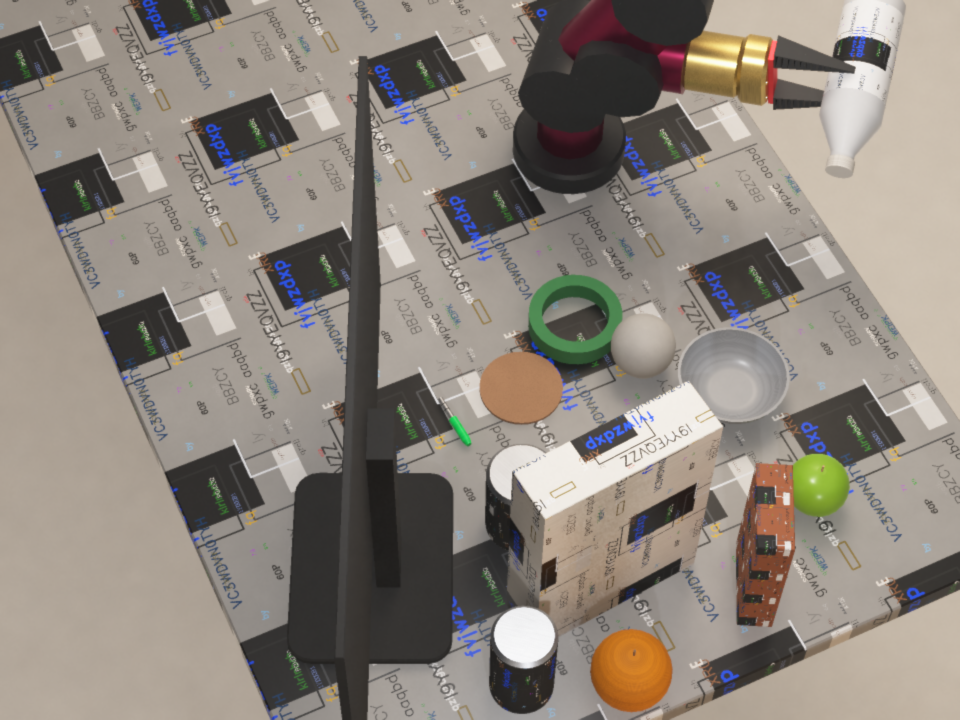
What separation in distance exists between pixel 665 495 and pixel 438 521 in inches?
11.92

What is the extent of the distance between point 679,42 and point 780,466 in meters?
0.468

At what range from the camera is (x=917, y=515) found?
217.9cm

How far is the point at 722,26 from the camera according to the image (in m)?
3.389

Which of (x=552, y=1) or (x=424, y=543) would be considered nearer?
(x=424, y=543)

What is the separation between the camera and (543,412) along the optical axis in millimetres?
2239

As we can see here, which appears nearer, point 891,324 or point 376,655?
point 376,655

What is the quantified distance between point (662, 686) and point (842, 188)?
139.2cm

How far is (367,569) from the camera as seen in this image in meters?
1.956

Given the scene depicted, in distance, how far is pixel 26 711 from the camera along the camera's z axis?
8.958 ft

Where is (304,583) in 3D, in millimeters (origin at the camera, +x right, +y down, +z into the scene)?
(-183, 233, 2119)

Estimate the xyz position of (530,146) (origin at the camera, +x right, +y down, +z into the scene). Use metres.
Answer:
(0.060, -0.252, 2.399)

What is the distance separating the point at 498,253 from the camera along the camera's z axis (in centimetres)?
235.9

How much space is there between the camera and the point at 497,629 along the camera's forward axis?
1971 mm

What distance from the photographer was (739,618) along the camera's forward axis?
2.094m

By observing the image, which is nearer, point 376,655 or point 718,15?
point 376,655

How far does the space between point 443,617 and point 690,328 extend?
0.457 meters
